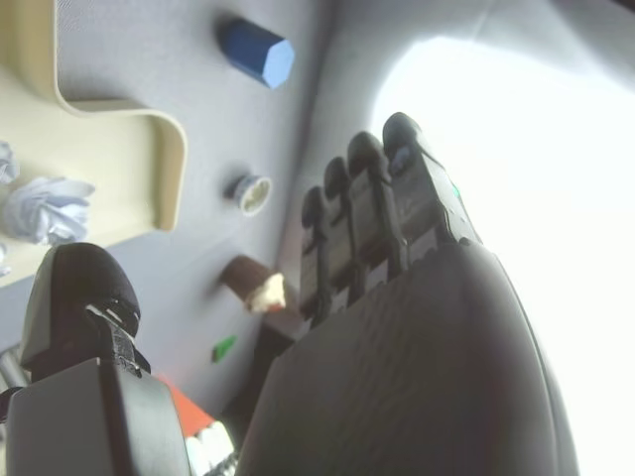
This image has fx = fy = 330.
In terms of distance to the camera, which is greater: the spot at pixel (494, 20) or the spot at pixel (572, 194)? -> the spot at pixel (572, 194)
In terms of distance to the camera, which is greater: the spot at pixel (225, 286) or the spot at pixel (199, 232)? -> the spot at pixel (225, 286)
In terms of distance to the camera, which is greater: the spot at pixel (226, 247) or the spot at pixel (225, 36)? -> the spot at pixel (226, 247)
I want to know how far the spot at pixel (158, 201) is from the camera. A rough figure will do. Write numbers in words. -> twenty-four centimetres
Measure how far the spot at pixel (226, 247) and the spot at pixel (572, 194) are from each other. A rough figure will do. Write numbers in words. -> thirty-five centimetres
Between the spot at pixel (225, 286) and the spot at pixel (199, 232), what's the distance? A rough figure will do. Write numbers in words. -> thirteen centimetres
